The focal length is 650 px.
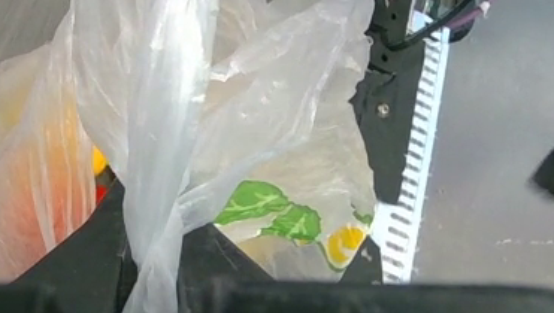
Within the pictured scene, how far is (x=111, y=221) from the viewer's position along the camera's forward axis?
4.14 inches

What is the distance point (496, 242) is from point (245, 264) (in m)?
0.50

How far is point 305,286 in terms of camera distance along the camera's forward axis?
3.5 cm

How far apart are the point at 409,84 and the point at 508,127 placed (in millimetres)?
104

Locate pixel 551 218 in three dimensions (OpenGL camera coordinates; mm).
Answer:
(222, -49, -586)

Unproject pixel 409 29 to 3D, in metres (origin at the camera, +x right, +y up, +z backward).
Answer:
(0.107, 0.106, -0.554)

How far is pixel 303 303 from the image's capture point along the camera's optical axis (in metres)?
0.04

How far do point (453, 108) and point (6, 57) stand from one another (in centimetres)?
35.8

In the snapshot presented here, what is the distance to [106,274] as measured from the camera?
8.3cm

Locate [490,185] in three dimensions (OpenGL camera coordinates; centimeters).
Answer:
(16.8, -2.2, -56.2)

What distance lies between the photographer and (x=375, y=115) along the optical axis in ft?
1.70

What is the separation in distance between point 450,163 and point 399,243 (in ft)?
0.28

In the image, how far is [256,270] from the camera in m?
0.09

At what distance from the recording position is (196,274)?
0.09 metres

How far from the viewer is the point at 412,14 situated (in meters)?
0.56

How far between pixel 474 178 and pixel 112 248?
495 mm

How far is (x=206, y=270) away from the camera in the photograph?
0.09 m
